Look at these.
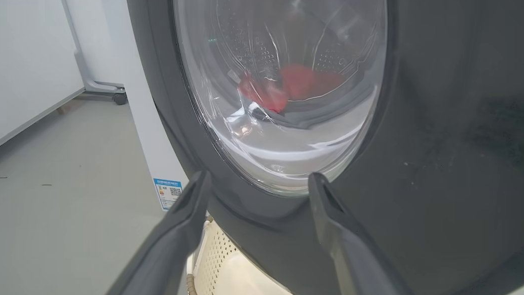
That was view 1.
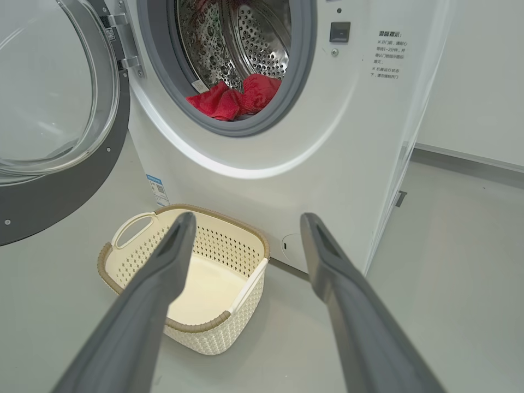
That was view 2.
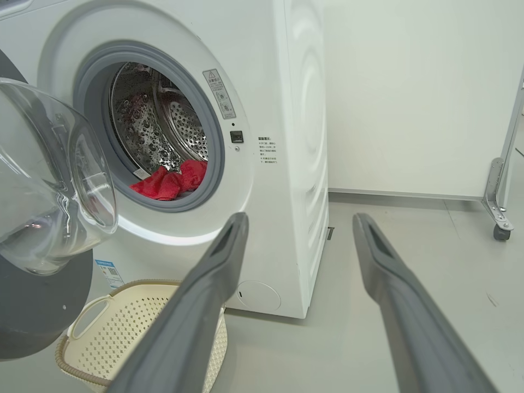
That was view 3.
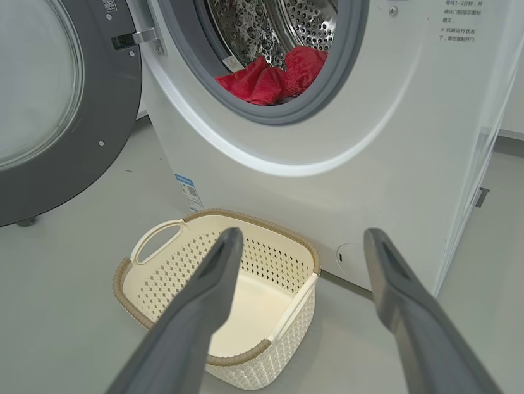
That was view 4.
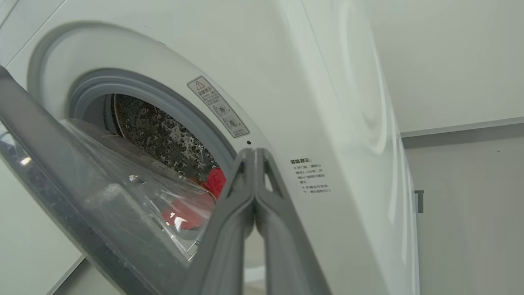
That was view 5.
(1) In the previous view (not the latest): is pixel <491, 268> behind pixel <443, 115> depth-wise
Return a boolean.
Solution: True
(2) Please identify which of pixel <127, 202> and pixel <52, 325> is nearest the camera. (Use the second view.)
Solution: pixel <52, 325>
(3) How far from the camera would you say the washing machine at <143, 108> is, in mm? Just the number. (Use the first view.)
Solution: 439
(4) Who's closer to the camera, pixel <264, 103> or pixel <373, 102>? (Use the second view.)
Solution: pixel <373, 102>
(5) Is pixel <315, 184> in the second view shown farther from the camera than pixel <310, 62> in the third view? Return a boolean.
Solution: False
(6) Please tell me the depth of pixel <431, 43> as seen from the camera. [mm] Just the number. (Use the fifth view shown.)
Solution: 668
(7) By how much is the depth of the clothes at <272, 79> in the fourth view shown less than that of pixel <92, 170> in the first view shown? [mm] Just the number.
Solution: 223
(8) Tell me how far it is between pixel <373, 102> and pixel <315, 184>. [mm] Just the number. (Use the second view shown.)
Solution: 145
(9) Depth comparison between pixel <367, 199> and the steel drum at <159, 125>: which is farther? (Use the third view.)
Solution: pixel <367, 199>
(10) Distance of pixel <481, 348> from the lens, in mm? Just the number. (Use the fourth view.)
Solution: 410
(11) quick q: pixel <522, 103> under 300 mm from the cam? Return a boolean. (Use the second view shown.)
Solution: False
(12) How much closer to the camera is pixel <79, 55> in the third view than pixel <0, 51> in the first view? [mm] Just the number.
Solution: 185
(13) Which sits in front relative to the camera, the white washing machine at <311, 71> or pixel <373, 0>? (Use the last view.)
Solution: white washing machine at <311, 71>
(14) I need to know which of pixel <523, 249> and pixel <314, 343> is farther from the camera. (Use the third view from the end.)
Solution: pixel <523, 249>
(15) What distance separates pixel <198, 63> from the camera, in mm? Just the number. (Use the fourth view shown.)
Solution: 519
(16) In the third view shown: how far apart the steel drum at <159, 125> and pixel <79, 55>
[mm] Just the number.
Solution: 254
